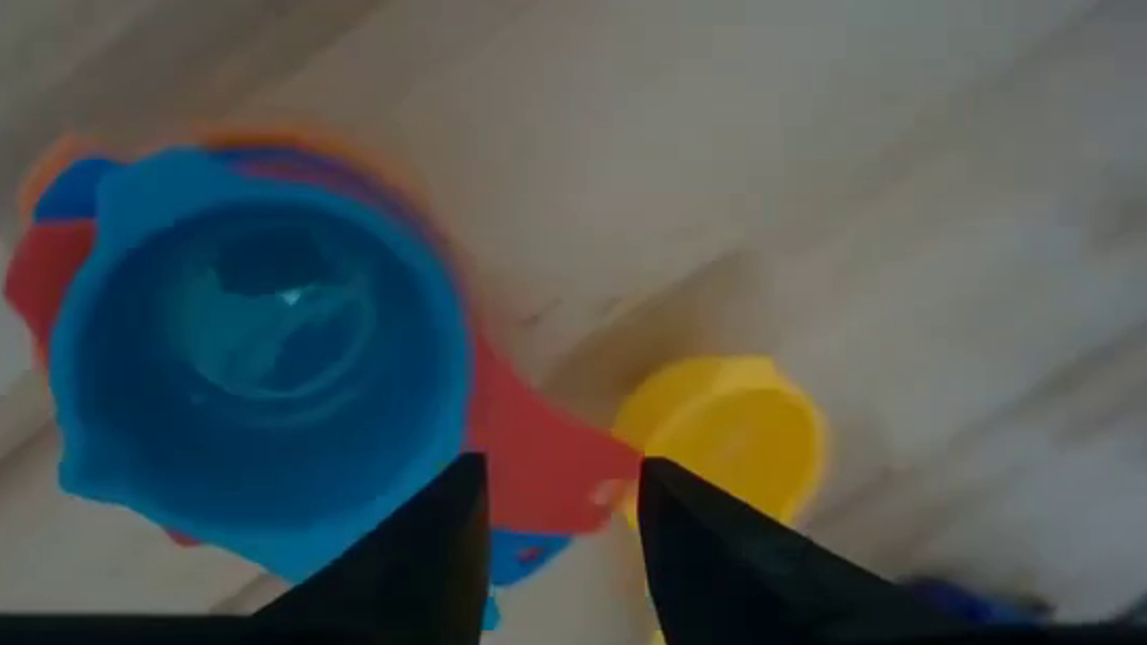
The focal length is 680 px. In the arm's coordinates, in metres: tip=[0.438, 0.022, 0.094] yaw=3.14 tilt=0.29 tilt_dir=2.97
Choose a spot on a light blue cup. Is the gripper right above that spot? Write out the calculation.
Light blue cup: pixel (261, 362)
Going straight down, the gripper lands at: (455, 315)
Offset right in the picture ≈ -0.053 m
Offset up in the picture ≈ -0.001 m
Picture right, in the arm's axes = (cos(yaw), sin(yaw)) = (cos(3.14), sin(3.14)) = (-1.000, 0.002)
Picture up, in the arm's axes = (-sin(yaw), cos(yaw)) = (-0.002, -1.000)
Move = offset right × picture right + offset up × picture up = -0.053 × (-1.000, 0.002) + (-0.001) × (-0.002, -1.000) = (0.053, 0.001) m
New position = tip + move = (0.438, 0.022) + (0.053, 0.001) = (0.491, 0.023) m
Length of the move = √(0.053² + 0.001²) = 0.053 m
Lined up (within 0.02 m)? 0.053 ≥ 0.02, so no
